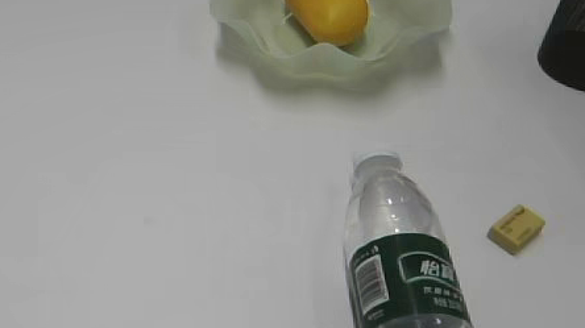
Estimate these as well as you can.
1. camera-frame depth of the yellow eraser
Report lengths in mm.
435 mm
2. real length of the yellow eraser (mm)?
34 mm
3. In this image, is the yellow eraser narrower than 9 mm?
No
